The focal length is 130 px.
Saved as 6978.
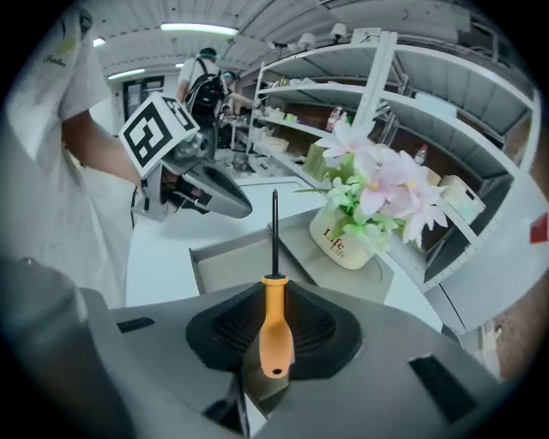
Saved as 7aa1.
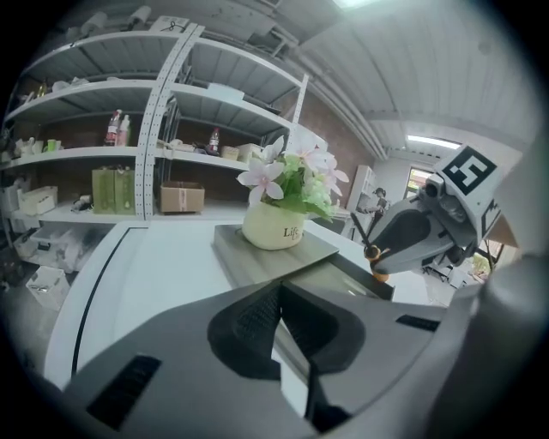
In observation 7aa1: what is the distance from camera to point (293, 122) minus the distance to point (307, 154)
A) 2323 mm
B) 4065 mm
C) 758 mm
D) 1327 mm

C) 758 mm

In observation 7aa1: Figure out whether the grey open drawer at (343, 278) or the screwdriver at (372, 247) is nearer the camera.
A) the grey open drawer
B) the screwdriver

B) the screwdriver

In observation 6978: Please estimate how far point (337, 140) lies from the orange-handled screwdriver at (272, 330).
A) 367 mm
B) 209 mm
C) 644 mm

B) 209 mm

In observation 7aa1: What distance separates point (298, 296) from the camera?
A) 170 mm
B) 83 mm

B) 83 mm

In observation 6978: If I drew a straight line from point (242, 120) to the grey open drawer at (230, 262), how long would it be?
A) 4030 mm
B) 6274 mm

A) 4030 mm

